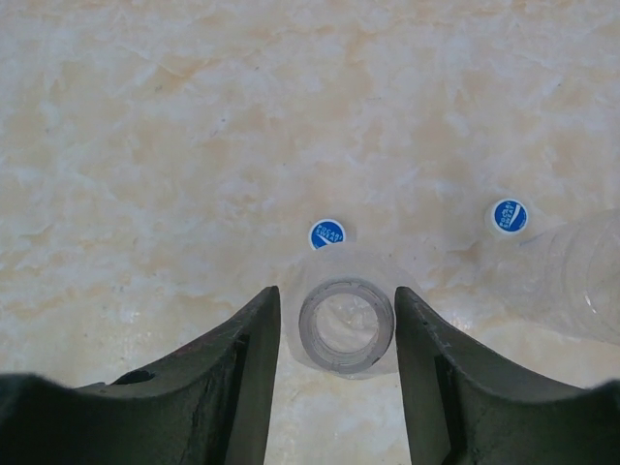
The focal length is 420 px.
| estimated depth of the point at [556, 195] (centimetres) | 32.2 |
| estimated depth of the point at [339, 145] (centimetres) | 34.9 |
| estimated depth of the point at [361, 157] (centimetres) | 34.6 |
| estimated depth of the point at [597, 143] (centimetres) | 32.5 |
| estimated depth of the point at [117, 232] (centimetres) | 35.9 |
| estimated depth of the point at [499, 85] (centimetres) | 34.3 |
